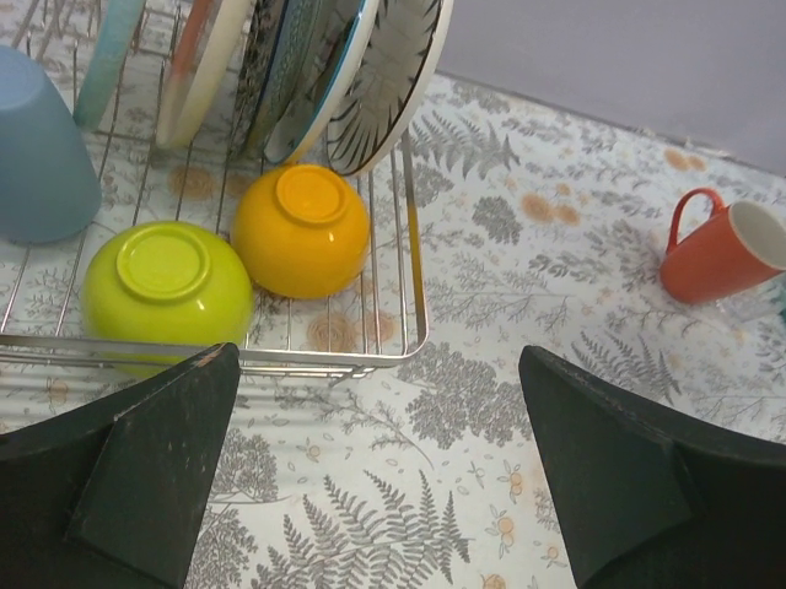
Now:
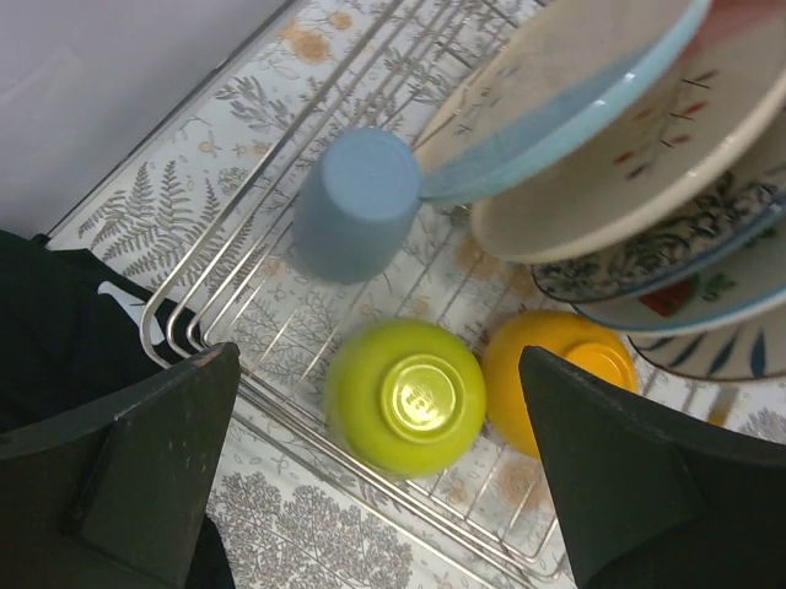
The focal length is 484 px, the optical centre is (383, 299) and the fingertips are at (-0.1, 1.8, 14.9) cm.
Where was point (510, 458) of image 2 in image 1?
[309, 320]
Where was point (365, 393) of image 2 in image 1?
[108, 287]
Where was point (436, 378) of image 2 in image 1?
[169, 243]
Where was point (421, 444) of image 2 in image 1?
[185, 297]
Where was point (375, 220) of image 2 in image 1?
[8, 109]
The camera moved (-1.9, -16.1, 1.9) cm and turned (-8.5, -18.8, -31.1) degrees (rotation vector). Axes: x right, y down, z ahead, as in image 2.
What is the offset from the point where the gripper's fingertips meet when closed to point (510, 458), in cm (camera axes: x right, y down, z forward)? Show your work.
Match in image 1: (309, 320)
Lens distortion: small
With the camera's turn undone = (309, 320) rotated by (8.5, 18.8, 31.1) degrees = (481, 252)
Shift in y = 252 - 458 = -206 px
Pixels from centre = 252 - 299 = -47 px
Depth = (focal length * move down - pixels from centre * move ahead) / shift = (484 * (-16.1) - (-47) * 1.9) / (-206) = (-7792.4 - (-89.3)) / (-206) = -7703.1 / (-206) = 37.4 cm
Right of the camera = (x - centre x) * depth / focal length = (510 - 383) * 37.4 / 484 = 9.8 cm
Down from the camera = (y - centre y) * depth / focal length = (458 - 299) * 37.4 / 484 = 12.3 cm
Offset = (right, down, depth) - fingertips = (9.8, 12.3, 37.4) - (-0.1, 1.8, 14.9) = (9.9, 10.5, 22.5) cm
Between the fingers? no
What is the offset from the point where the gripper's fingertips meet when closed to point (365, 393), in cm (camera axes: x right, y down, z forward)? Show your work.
Match in image 1: (108, 287)
Lens distortion: small
With the camera's turn undone = (108, 287) rotated by (8.5, 18.8, 31.1) degrees = (338, 132)
Shift in y = 132 - 393 = -261 px
Pixels from centre = 132 - 299 = -167 px
Depth = (focal length * move down - pixels from centre * move ahead) / shift = (484 * (-16.1) - (-167) * 1.9) / (-261) = (-7792.4 - (-317.3)) / (-261) = -7475.1 / (-261) = 28.6 cm
Right of the camera = (x - centre x) * depth / focal length = (365 - 383) * 28.6 / 484 = -1.1 cm
Down from the camera = (y - centre y) * depth / focal length = (393 - 299) * 28.6 / 484 = 5.6 cm
Offset = (right, down, depth) - fingertips = (-1.1, 5.6, 28.6) - (-0.1, 1.8, 14.9) = (-1.0, 3.8, 13.7) cm
Between the fingers? no
